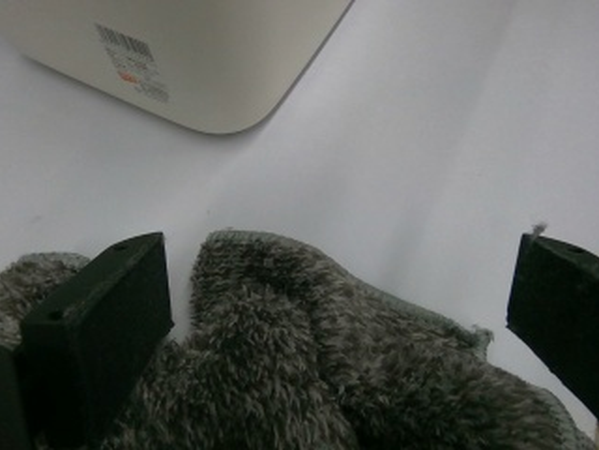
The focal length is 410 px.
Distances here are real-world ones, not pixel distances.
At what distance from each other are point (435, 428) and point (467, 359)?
28 mm

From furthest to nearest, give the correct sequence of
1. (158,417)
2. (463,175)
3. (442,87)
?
(442,87), (463,175), (158,417)

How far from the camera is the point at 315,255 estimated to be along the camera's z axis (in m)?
0.154

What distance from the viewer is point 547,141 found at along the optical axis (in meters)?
0.213

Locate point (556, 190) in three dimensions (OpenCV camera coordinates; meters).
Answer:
(0.128, -0.017, 0.199)

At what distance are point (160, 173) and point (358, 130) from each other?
0.345ft

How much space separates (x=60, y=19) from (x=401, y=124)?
6.59 inches

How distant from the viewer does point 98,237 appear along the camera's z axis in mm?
190

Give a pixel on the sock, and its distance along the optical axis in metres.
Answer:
(300, 357), 0.111 metres

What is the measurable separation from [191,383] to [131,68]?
0.459 feet

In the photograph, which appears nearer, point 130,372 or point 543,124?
point 130,372

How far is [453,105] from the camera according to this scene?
223 millimetres

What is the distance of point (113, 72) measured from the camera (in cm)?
19.1

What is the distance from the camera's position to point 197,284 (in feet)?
0.555

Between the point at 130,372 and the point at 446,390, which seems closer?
the point at 130,372

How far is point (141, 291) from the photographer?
8.2cm

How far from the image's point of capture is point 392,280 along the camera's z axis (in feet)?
0.587

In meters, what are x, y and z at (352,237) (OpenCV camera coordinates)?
(0.025, 0.006, 0.188)
